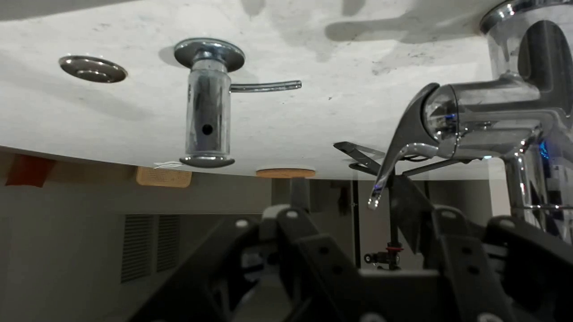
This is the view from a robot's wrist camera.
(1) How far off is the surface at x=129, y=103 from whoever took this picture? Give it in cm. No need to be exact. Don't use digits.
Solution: Thirty-five centimetres
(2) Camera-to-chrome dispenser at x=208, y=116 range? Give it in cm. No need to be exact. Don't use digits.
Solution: Twenty-two centimetres
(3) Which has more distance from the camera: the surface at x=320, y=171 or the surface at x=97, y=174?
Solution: The surface at x=97, y=174
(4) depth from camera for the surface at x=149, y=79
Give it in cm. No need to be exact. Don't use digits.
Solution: Twenty-nine centimetres
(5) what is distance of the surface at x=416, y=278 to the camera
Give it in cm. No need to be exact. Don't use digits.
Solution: Nine centimetres
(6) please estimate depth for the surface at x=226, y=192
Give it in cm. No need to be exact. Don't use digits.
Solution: Six hundred twenty-seven centimetres
